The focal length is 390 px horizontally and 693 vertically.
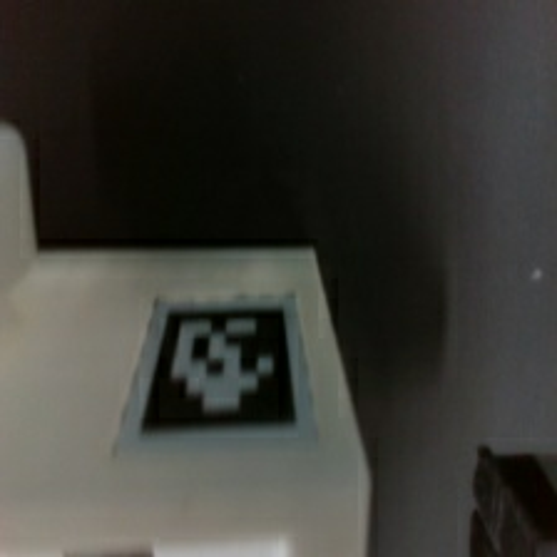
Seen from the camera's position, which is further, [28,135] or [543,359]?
[543,359]

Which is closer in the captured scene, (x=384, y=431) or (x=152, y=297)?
(x=152, y=297)

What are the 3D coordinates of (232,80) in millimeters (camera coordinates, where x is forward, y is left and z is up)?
(78, 10, 22)

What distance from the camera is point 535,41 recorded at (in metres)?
0.081

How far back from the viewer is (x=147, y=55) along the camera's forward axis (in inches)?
2.98

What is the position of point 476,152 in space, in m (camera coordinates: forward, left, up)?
(0.085, -0.042, 0.015)

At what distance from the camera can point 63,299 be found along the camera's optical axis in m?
0.071

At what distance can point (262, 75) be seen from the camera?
0.078m

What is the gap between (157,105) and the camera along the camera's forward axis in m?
0.078

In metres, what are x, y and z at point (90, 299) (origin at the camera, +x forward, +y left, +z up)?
(0.071, 0.035, -0.003)

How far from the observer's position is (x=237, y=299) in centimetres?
7.3

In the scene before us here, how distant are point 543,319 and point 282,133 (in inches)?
2.70

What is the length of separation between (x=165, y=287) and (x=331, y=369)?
3.4cm

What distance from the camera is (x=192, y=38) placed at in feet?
0.248

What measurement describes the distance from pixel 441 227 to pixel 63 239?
81 mm

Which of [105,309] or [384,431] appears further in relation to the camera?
[384,431]

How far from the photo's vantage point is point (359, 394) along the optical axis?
0.312 ft

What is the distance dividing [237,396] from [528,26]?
0.073 metres

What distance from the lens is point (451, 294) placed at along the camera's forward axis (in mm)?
92
